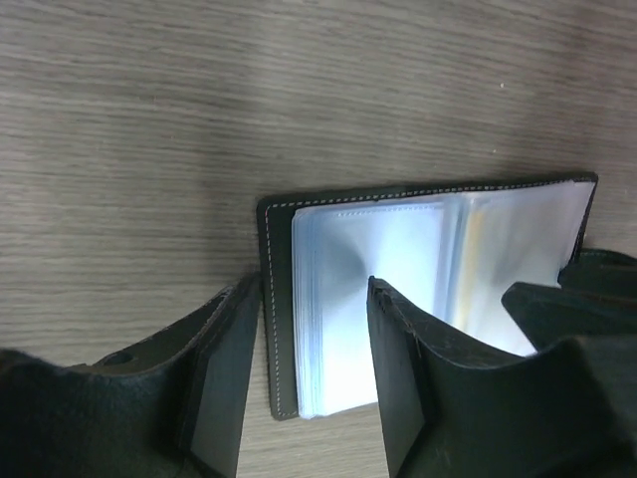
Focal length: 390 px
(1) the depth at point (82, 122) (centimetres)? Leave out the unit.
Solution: 11.7
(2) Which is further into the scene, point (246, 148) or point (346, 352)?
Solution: point (346, 352)
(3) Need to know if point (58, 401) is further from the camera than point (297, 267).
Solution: no
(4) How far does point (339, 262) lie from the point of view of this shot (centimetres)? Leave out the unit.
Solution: 15.4
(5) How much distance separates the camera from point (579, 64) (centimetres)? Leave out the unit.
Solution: 16.0
